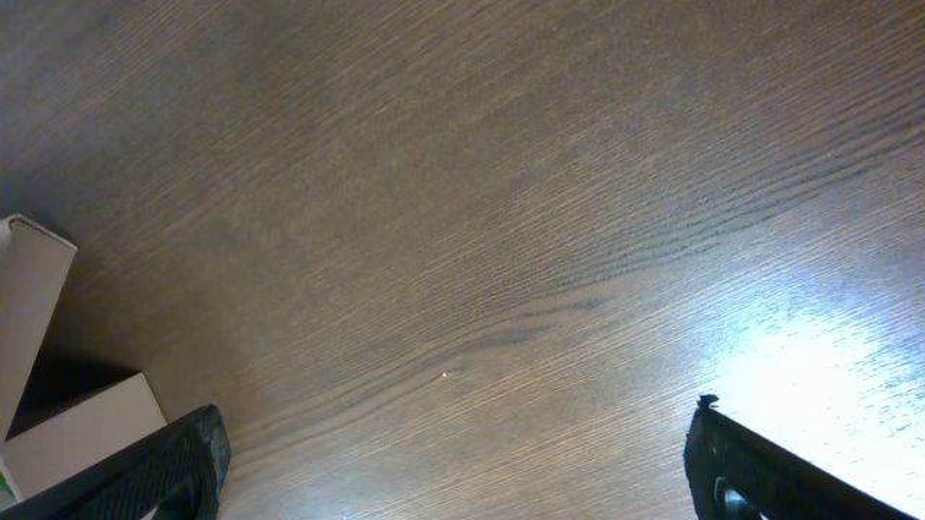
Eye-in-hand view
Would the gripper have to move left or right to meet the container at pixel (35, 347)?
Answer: left
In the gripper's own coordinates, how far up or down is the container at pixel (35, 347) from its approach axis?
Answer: down by 10.0 centimetres
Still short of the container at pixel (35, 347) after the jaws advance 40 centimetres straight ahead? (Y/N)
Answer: N
